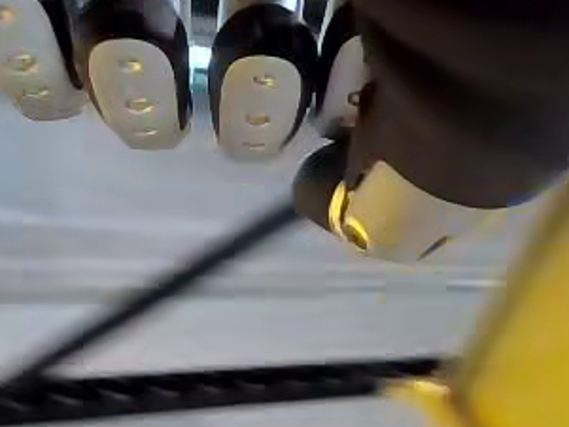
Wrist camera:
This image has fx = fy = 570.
what is distance of the surface at (498, 161) to the camera
Measure in cm. -> 7
From the camera, how far is the surface at (138, 33)? Measure in cm. -> 12
What's the distance to the surface at (448, 78) from the camera position? Measure in cm. -> 7
Estimate the distance between the camera and the surface at (6, 65). Measure in cm. -> 12
What is the distance between the camera and the surface at (352, 104)? Measure in cm. -> 12
What distance separates the surface at (382, 237) from the camera? Measure in cm. -> 10
Could you estimate how far the surface at (337, 180) is from the camera? Measure in cm. -> 12
Say how far the surface at (448, 78) is from the surface at (352, 104). Measure in cm. -> 6
